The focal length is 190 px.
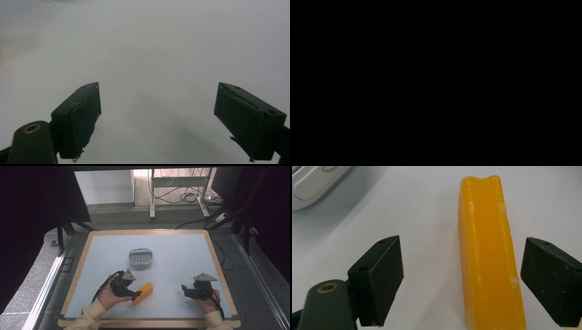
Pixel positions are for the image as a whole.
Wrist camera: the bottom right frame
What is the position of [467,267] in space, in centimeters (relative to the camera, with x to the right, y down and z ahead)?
(2.1, 1.4, 12.9)

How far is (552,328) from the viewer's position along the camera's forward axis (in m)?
0.160

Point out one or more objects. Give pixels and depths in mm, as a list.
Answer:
- yellow soap-like bar (490,258): 118 mm
- white oval soap dish (303,169): 161 mm

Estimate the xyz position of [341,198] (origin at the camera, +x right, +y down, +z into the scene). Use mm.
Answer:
(-104, -54, 217)

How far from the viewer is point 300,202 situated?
0.580 ft

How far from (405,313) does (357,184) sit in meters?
0.154

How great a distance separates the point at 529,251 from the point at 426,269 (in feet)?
0.349

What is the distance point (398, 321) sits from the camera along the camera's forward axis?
0.169 m

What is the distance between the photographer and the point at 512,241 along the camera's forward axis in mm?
122

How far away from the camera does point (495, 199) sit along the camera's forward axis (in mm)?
132

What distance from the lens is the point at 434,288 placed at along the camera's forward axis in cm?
17.8

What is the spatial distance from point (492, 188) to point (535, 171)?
12.4 cm

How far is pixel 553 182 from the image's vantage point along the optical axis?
214 millimetres

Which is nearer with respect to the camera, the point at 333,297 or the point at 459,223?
the point at 333,297

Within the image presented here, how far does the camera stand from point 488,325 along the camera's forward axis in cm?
10.4

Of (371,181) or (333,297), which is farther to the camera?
(371,181)

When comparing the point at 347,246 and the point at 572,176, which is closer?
the point at 347,246

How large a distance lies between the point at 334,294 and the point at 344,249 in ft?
0.451
